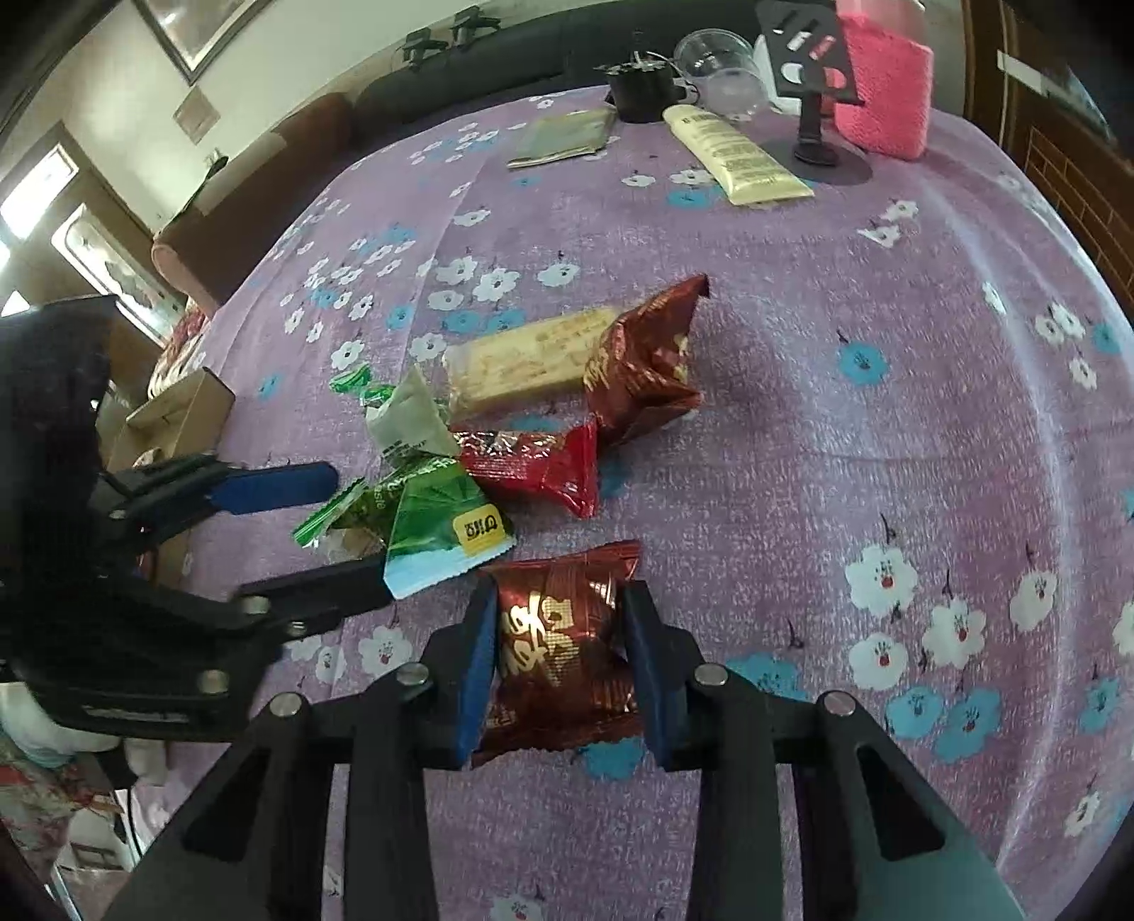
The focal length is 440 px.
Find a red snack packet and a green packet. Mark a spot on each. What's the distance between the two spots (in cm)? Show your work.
Red snack packet: pixel (557, 465), depth: about 14.1 cm
Green packet: pixel (446, 529), depth: about 12.8 cm
Gap in the image plane: about 3.9 cm
Depth gap = 14.1 - 12.8 = 1.3 cm
Straight-line distance = sqrt(gap in the image plane^2 + depth gap^2) = sqrt(3.9^2 + 1.3^2) = 4.1 cm
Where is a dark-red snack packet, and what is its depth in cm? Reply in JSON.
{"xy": [636, 378], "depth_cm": 12.0}
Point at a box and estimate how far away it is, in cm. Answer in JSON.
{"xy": [191, 430], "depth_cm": 22.9}
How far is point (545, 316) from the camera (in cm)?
19.0
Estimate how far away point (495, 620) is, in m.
0.10
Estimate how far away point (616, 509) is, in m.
0.14
